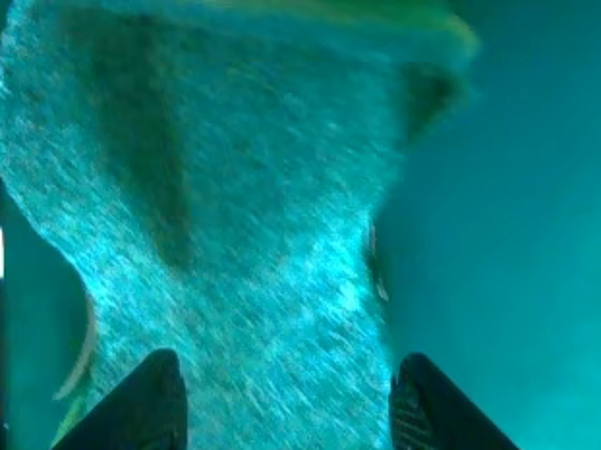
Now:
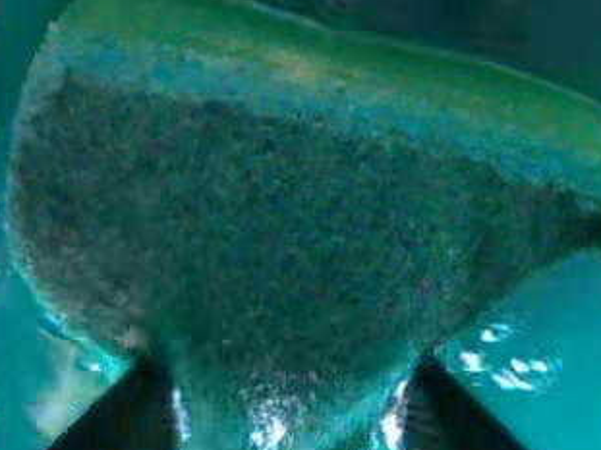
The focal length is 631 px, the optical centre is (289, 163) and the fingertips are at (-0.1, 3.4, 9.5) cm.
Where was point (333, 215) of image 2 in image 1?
[237, 97]
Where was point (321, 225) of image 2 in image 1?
[230, 106]
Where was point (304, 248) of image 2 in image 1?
[220, 125]
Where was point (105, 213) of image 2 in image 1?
[68, 110]
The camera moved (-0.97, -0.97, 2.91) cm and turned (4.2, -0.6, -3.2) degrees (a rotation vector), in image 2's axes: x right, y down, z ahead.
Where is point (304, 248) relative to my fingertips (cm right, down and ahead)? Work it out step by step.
In image 1: (220, 125)
Lens distortion: small
Without the rotation = (220, 125) rotated by (-4.2, 0.6, 3.2) degrees = (228, 168)
Parallax in y = 168 − 248 = -80 px
Pixels from centre = 168 − 163 = 5 px
Depth = (focal length × move down − pixels from centre × move ahead) / parallax = (631 × (-0.97) − 5 × 2.91) / (-80) = (-612.07 − 14.55) / (-80) = -626.62 / (-80) = 7.8 cm
Right of the camera = (x − centre x) × depth / focal length = (304 − 289) × 7.8 / 631 = 0.2 cm
Down from the camera = (y − centre y) × depth / focal length = (248 − 163) × 7.8 / 631 = 1.1 cm
Offset = (right, down, depth) − fingertips = (0.2, 1.1, 7.8) − (-0.1, 3.4, 9.5) = (0.3, -2.3, -1.7) cm
Between the fingers? no
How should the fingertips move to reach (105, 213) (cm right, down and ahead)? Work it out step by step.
In image 1: (68, 110)
Lens distortion: small
Without the rotation = (68, 110) rotated by (-4.2, 0.6, 3.2) degrees = (78, 145)
Parallax in y = 145 − 213 = -68 px
Pixels from centre = 145 − 163 = -18 px
Depth = (focal length × move down − pixels from centre × move ahead) / parallax = (631 × (-0.97) − (-18) × 2.91) / (-68) = (-612.07 − (-52.38)) / (-68) = -559.69 / (-68) = 8.2 cm
Right of the camera = (x − centre x) × depth / focal length = (105 − 289) × 8.2 / 631 = -2.4 cm
Down from the camera = (y − centre y) × depth / focal length = (213 − 163) × 8.2 / 631 = 0.6 cm
Offset = (right, down, depth) − fingertips = (-2.4, 0.6, 8.2) − (-0.1, 3.4, 9.5) = (-2.3, -2.8, -1.3) cm
Between the fingers? no
